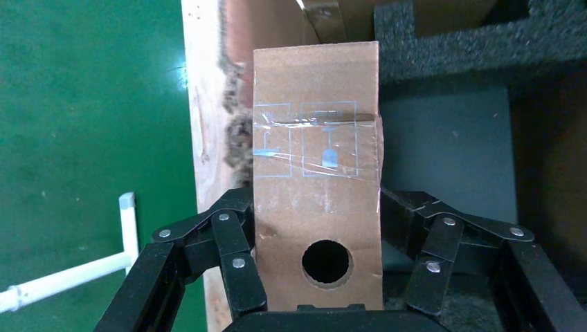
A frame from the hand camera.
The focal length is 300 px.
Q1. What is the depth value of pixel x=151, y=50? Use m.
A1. It's 0.457 meters away.

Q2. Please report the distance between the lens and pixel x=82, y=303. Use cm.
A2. 53.8 centimeters or so.

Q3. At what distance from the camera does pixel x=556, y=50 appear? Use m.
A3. Approximately 0.269 meters.

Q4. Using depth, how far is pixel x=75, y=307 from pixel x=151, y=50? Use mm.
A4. Roughly 478 millimeters in a straight line.

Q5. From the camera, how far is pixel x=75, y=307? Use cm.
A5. 54.4 centimeters or so.

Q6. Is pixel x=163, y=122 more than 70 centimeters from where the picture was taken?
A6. No

